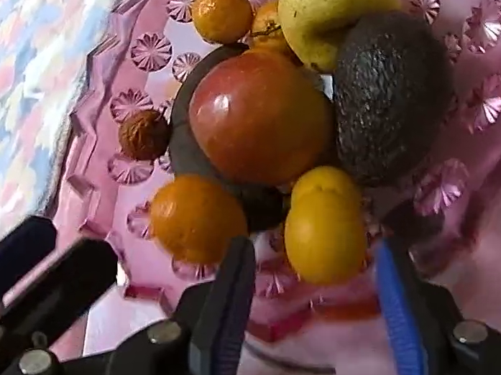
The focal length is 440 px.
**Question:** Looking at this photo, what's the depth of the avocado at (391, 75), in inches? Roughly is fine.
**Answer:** Its depth is about 7 in.

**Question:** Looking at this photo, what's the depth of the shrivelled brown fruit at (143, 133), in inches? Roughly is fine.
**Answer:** Its depth is about 9 in.

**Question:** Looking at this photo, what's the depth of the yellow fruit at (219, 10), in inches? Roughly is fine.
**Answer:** Its depth is about 10 in.

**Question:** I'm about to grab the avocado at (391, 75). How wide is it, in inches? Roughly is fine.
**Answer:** 2 in wide.

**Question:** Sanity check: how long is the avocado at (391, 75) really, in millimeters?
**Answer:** It measures roughly 74 mm.

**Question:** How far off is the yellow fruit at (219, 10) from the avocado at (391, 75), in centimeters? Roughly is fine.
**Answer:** Approximately 13 cm.

